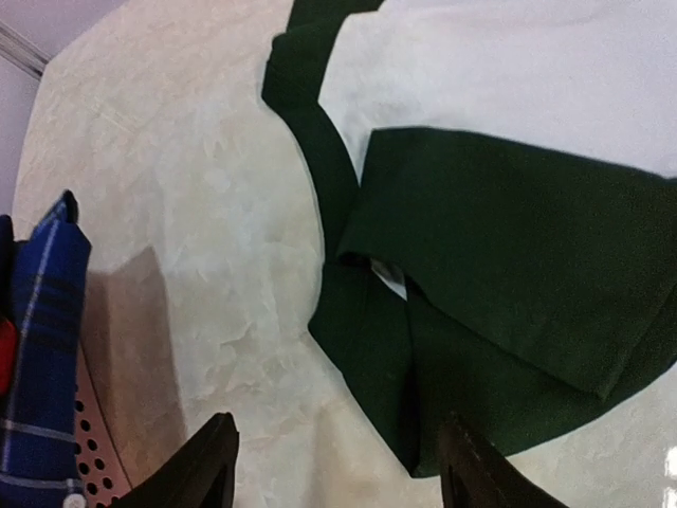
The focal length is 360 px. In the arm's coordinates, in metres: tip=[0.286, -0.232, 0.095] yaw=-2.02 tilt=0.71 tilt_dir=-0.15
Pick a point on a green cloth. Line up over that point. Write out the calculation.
Green cloth: pixel (534, 253)
Going straight down, the gripper lands at: (377, 390)
Offset right in the image ≈ 0.084 m
Offset up in the image ≈ 0.067 m
Image right, in the arm's axes = (cos(yaw), sin(yaw)) = (cos(-2.02), sin(-2.02)) = (-0.434, -0.901)
Image up, in the arm's axes = (-sin(yaw), cos(yaw)) = (0.901, -0.434)
Move = offset right · image right + offset up · image up = 0.084 · (-0.434, -0.901) + 0.067 · (0.901, -0.434) = (0.024, -0.105) m
Target = tip + move = (0.286, -0.232) + (0.024, -0.105) = (0.310, -0.337) m
Distance to move = √(0.024² + (-0.105)²) = 0.108 m
Already lined up (within 0.02 m)? 0.108 ≥ 0.02, so no
